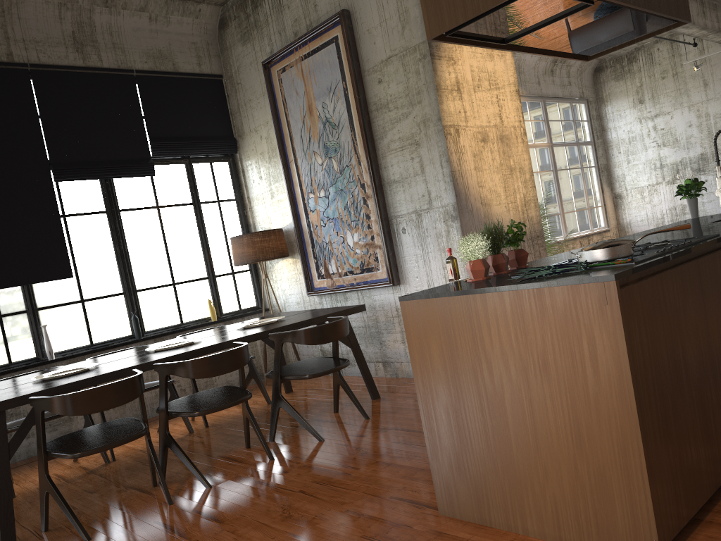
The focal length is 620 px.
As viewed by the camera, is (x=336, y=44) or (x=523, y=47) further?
(x=336, y=44)

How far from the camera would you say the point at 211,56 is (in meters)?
8.84

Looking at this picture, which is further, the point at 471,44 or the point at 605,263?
the point at 471,44

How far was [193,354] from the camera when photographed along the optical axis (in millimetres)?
5258

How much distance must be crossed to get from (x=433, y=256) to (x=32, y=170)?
4.69 m

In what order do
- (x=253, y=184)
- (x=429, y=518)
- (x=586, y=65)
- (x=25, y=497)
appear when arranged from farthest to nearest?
(x=586, y=65)
(x=253, y=184)
(x=25, y=497)
(x=429, y=518)

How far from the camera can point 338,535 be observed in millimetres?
3516

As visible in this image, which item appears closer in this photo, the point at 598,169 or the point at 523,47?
the point at 523,47

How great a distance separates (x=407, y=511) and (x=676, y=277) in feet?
6.42

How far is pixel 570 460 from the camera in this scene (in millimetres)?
2849

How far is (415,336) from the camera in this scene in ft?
11.3

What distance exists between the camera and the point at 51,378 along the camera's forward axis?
16.8 feet

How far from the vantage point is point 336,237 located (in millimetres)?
7705

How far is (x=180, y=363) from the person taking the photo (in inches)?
186

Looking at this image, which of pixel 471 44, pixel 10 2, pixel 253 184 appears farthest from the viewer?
pixel 253 184

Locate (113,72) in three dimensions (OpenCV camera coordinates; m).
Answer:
(-3.12, -2.76, 7.88)

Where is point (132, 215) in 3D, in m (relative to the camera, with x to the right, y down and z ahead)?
(-2.92, -0.96, 8.00)

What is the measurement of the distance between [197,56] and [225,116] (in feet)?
2.89

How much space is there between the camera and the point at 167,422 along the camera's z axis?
4925 mm

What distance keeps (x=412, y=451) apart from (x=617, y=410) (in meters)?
2.28

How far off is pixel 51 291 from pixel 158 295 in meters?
1.29

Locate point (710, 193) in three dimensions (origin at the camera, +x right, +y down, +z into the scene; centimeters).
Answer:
(829, -230, 1479)

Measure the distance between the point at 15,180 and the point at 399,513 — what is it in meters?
5.93
